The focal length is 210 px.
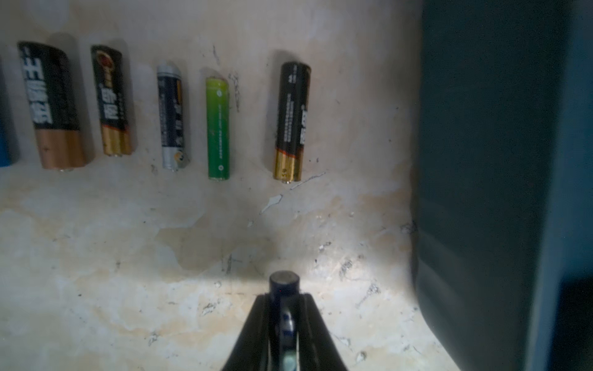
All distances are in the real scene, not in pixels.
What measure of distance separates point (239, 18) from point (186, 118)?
5.0 cm

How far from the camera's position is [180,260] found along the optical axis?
0.373 feet

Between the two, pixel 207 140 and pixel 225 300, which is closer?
pixel 207 140

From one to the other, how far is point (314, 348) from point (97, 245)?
12.1 centimetres

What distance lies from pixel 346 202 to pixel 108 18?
0.139 m

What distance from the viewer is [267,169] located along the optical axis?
10.8 cm

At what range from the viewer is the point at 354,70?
10.1 centimetres

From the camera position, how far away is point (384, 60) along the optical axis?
0.101m

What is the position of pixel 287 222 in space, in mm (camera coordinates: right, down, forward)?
(-1, 18, 113)

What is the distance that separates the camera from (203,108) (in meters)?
0.101

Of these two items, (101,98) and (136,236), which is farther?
(136,236)

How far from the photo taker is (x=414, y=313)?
0.414 feet

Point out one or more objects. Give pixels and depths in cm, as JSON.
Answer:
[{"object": "black-and-gold battery", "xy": [292, 118], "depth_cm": 9.1}, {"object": "dark battery", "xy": [284, 285], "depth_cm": 8.3}]

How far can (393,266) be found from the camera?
12.0cm

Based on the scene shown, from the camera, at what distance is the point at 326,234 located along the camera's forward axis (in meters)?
0.115

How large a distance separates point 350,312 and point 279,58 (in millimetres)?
137

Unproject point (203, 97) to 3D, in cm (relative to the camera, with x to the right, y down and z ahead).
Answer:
(-4.2, -4.0, 10.0)

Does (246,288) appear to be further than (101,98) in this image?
Yes
